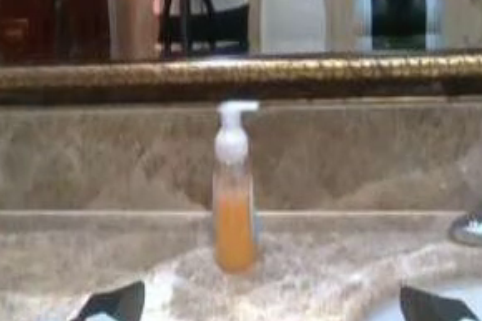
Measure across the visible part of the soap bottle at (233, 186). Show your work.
Physical size ≈ 4.9 cm
Edge pixels: (213, 186), (253, 187)
Size in the image = √((253 − 213)² + (187 − 186)²) = 40 px
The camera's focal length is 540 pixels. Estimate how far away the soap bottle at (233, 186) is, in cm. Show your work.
Distance from the camera = focal length × physical size ÷ size in the image = 540 × 4.9 ÷ 40 = 66.2 cm
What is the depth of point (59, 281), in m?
0.661
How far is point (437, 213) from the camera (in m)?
0.751
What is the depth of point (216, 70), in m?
0.747
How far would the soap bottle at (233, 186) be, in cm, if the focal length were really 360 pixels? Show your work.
Distance from the camera = focal length × physical size ÷ size in the image = 360 × 4.9 ÷ 40 = 44.1 cm
